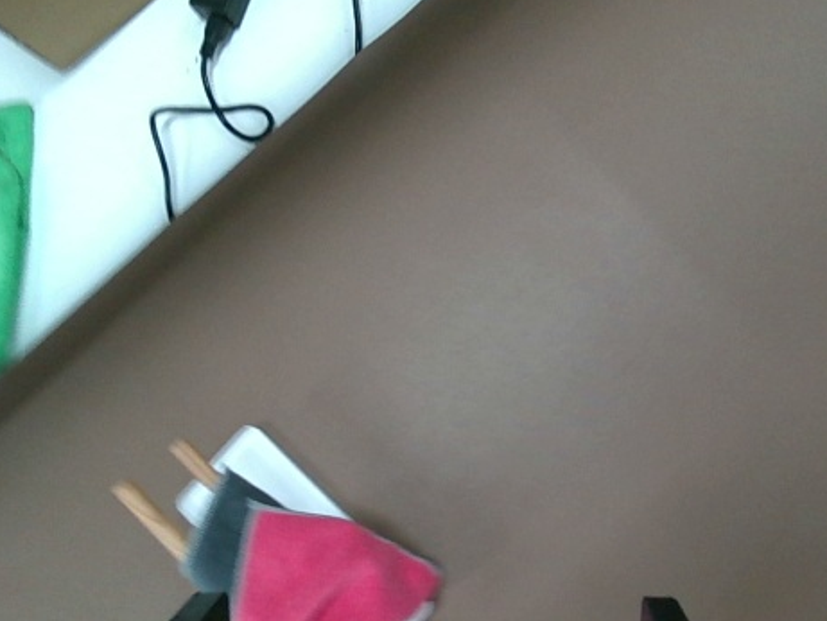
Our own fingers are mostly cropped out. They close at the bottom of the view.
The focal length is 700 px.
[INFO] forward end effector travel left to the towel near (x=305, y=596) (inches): 13.4
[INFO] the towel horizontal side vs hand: left
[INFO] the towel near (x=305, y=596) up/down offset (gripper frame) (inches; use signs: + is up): -6.2
